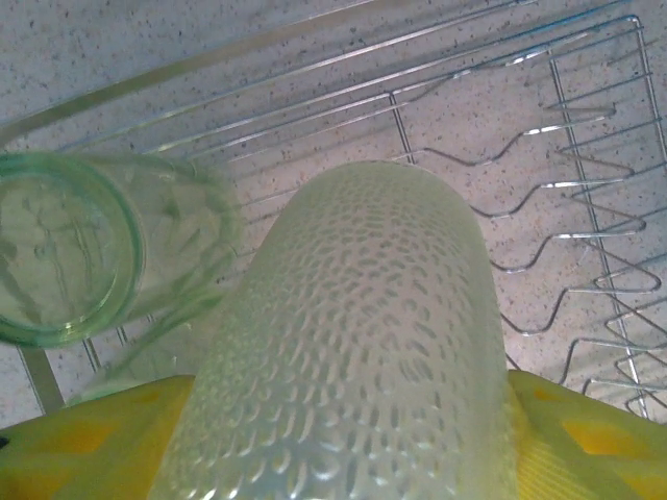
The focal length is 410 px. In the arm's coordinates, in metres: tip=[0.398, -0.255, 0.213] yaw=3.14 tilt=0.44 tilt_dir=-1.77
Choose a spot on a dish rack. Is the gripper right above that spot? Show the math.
Dish rack: pixel (532, 114)
Where the gripper would land: (338, 398)
Error right in the picture: about 0.156 m
Error up in the picture: about 0.123 m
Picture right, in the arm's axes = (cos(yaw), sin(yaw)) = (cos(3.14), sin(3.14)) = (-1.000, 0.002)
Picture up, in the arm's axes = (-sin(yaw), cos(yaw)) = (-0.002, -1.000)
Move = error right * picture right + error up * picture up = 0.156 * (-1.000, 0.002) + 0.123 * (-0.002, -1.000) = (-0.156, -0.123) m
New position = tip + move = (0.398, -0.255) + (-0.156, -0.123) = (0.242, -0.378) m
Distance to move = sqrt((-0.156)^2 + (-0.123)^2) = 0.199 m
Lined up (within 0.02 m)? 0.199 >= 0.02, so no
